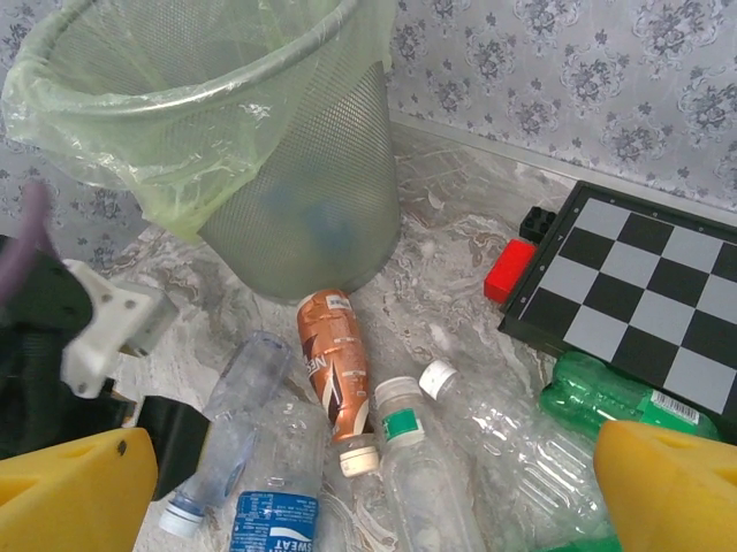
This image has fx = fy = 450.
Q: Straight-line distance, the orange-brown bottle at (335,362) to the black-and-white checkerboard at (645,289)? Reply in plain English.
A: roughly 28.0 cm
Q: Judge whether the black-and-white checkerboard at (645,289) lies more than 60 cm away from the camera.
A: no
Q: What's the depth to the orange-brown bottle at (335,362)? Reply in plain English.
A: The orange-brown bottle at (335,362) sits about 39.7 cm away.
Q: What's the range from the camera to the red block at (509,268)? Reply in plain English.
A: Estimated at 44.1 cm.
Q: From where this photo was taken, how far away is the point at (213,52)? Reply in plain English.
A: Approximately 46.3 cm.
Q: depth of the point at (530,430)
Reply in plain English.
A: Estimated at 33.4 cm.
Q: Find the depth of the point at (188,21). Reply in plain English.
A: 43.5 cm, roughly.
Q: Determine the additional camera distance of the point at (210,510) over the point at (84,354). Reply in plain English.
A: Around 13.4 cm, I think.
